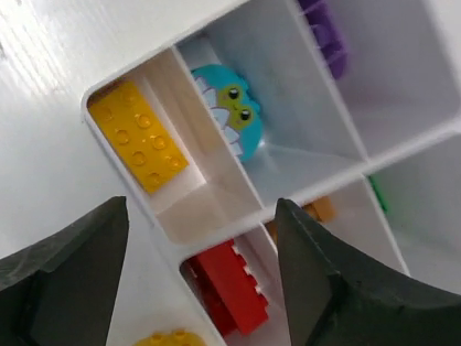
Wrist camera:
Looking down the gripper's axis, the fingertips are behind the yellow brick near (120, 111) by 0.100 m.
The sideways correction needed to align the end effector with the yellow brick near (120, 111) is 0.051 m left.
